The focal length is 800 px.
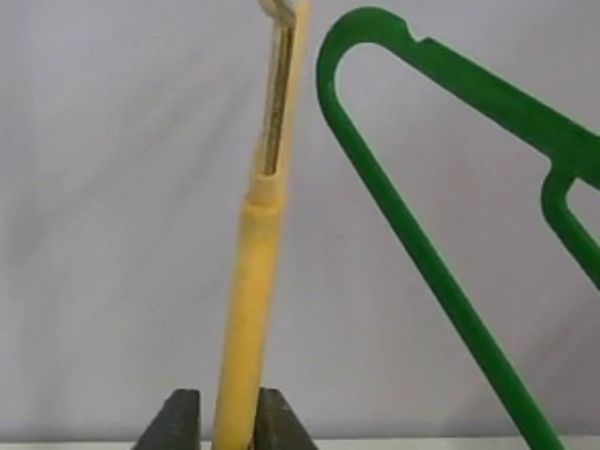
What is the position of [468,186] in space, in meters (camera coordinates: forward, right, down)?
(0.469, 0.096, -0.023)

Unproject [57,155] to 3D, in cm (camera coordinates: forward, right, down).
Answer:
(42.0, -13.0, -3.8)

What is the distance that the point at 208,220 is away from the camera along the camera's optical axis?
46.5cm

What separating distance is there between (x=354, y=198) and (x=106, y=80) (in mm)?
156

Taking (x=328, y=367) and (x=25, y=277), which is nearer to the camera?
(x=25, y=277)

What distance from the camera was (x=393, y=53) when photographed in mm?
385

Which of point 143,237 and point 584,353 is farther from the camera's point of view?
point 584,353

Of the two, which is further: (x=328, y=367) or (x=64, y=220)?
(x=328, y=367)

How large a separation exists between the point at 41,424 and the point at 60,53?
32.9 cm

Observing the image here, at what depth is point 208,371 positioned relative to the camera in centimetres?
56.4

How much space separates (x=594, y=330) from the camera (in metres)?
0.58

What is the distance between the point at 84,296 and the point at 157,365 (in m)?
0.09

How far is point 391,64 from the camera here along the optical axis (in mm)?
407

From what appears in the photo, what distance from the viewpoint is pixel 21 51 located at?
0.38 meters

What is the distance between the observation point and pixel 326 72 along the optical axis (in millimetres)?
397

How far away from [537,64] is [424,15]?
0.07 metres

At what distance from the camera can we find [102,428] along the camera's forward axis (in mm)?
603
